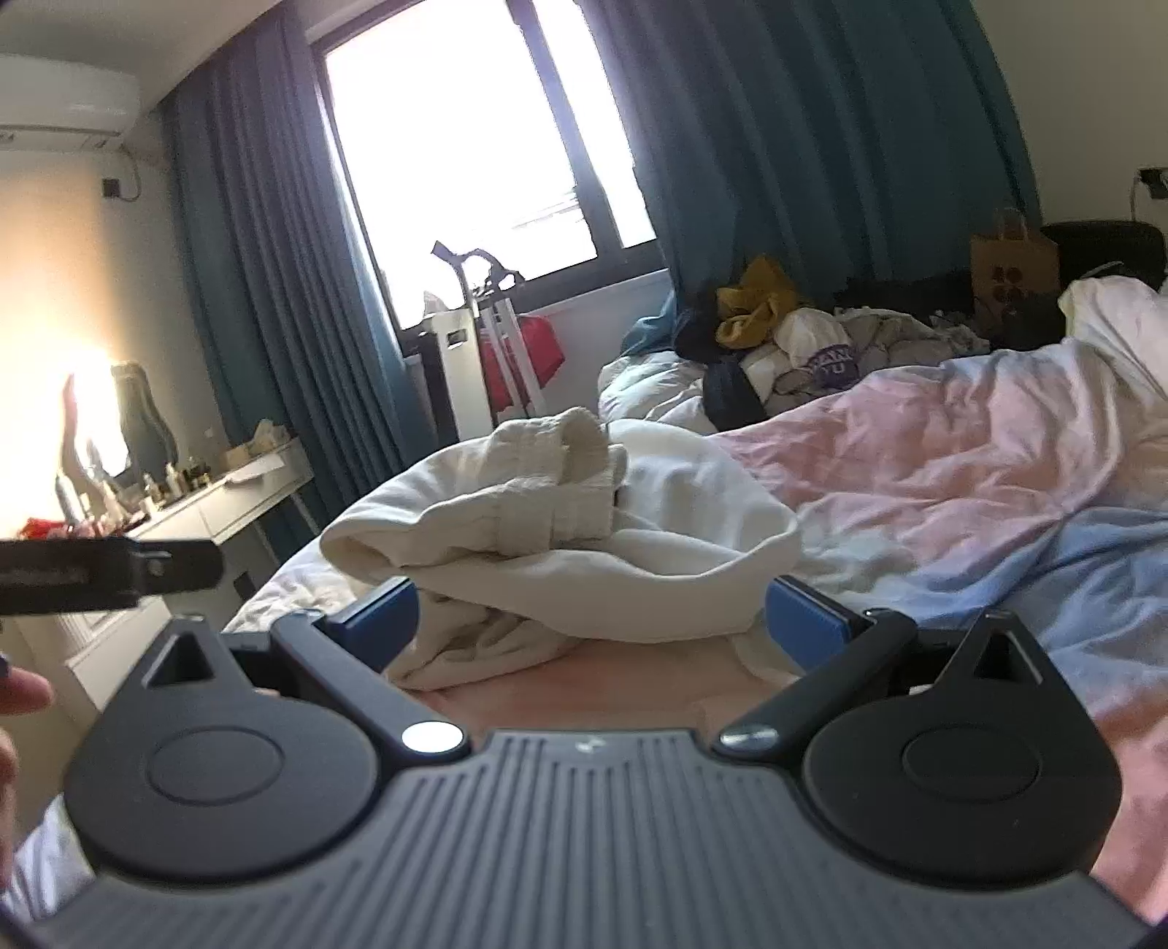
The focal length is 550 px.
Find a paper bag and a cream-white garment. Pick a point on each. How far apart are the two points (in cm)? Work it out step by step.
Paper bag: at (1015, 261), depth ≈ 109.3 cm
Cream-white garment: at (545, 535), depth ≈ 39.0 cm
Gap across the image ≈ 133.0 cm
Depth gap = 109.3 - 39.0 = 70.3 cm
Total distance = √(gap across the image² + depth gap²) = √(133.0² + 70.3²) = 150.4 cm
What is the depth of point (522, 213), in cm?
171.2
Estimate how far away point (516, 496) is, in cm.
38.7
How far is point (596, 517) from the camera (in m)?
0.401
